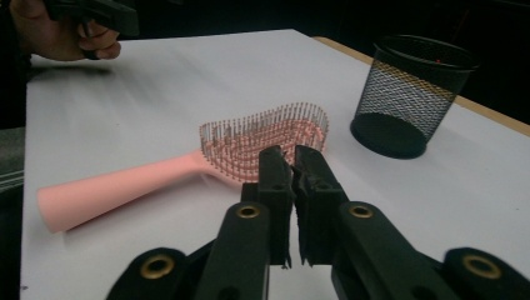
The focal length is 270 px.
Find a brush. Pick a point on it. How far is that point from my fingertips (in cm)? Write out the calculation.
Where the fingertips would meet: pixel (285, 165), depth: about 11.2 cm
Brush: pixel (189, 166), depth: about 20.4 cm
Forward = object depth - fingertip depth = 20.4 - 11.2 = 9.2 cm
Right of the fingertips: about -6.5 cm
Down from the fingertips: about 0.6 cm
Straight-line distance = sqrt(forward^2 + right^2 + down^2) = sqrt(9.2^2 + (-6.5)^2 + 0.6^2) = 11.3 cm
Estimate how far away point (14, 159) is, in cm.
99.8
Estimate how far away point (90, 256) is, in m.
0.163
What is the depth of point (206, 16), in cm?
120.1
